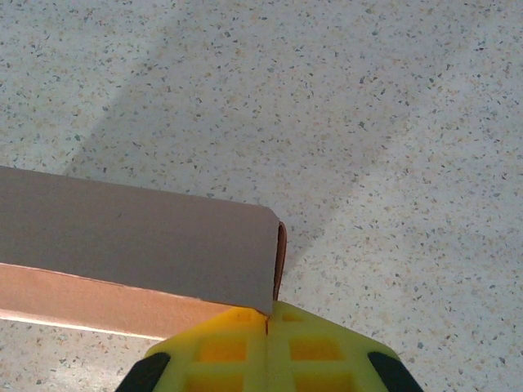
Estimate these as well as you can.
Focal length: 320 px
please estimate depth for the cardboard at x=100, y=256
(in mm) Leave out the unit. 88
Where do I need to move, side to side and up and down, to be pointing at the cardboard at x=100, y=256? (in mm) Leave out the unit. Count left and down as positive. (46, -19)
